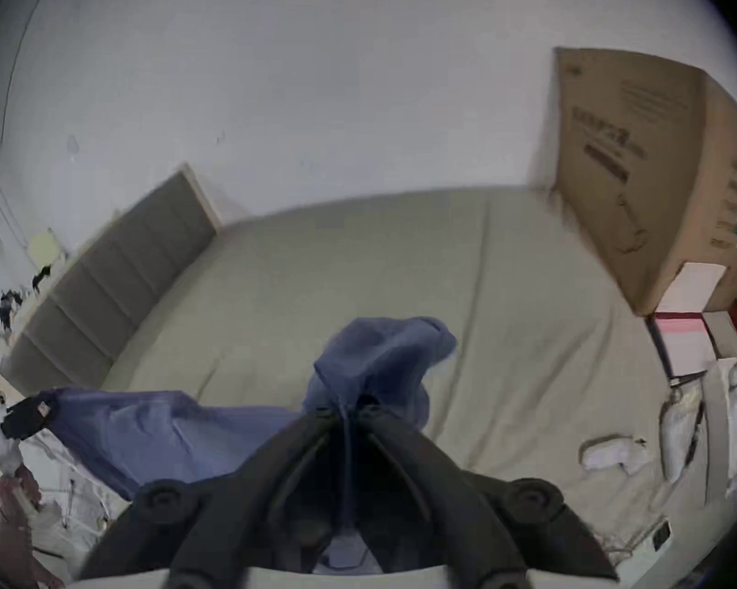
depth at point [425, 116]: 70 cm
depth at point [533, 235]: 59 cm
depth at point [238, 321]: 61 cm
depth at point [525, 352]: 39 cm
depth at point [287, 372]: 47 cm
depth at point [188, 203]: 96 cm
